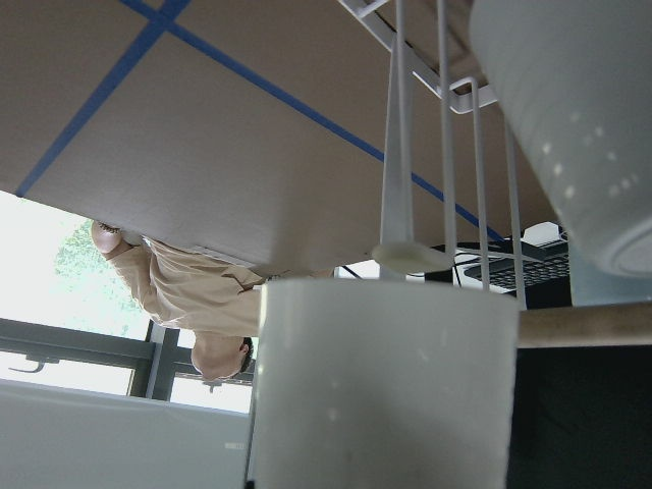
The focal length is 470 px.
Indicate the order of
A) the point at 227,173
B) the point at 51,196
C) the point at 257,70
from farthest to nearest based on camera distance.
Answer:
the point at 51,196, the point at 227,173, the point at 257,70

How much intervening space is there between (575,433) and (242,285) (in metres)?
1.019

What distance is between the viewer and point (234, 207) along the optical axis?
0.526m

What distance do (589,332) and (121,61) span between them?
308 millimetres

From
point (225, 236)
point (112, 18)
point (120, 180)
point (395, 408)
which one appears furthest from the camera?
point (225, 236)

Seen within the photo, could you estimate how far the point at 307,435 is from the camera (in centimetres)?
10.3

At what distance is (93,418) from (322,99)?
173.0cm

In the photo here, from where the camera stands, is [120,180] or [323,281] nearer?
[323,281]

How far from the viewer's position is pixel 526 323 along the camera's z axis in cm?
16.7

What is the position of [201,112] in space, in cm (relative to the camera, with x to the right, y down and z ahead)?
(-9.6, -9.9, 35.7)

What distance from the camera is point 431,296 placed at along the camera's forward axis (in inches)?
4.01

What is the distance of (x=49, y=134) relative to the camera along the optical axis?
40.9cm

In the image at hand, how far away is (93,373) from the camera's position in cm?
187.5

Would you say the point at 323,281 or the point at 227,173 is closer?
the point at 323,281

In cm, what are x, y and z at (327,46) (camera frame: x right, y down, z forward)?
(0.0, -11.7, 28.1)

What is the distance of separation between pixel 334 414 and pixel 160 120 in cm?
33.1

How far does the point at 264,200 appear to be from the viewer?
19.70 inches

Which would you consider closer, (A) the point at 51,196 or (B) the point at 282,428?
(B) the point at 282,428

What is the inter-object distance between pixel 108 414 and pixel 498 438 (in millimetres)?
1886

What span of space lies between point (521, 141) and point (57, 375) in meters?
2.049

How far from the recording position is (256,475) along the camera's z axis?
117 mm

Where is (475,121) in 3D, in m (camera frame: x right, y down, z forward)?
(0.086, -0.070, 0.274)

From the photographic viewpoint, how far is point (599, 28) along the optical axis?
0.345 feet
